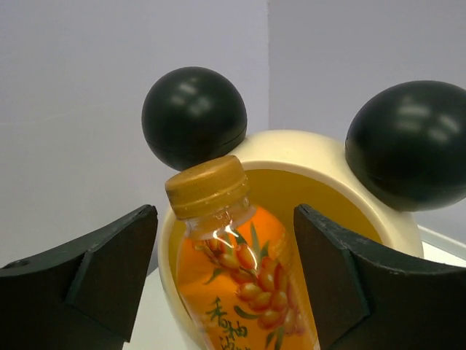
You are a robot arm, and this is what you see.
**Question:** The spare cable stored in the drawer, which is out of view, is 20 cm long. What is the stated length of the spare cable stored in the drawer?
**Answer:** 20 cm

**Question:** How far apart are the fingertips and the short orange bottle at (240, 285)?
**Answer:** 42 mm

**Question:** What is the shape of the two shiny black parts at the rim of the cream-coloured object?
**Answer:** Rounded, like balls

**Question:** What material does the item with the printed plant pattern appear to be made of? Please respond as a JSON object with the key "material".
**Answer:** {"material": "plastic"}

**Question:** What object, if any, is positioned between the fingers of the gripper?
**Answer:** An orange bottle

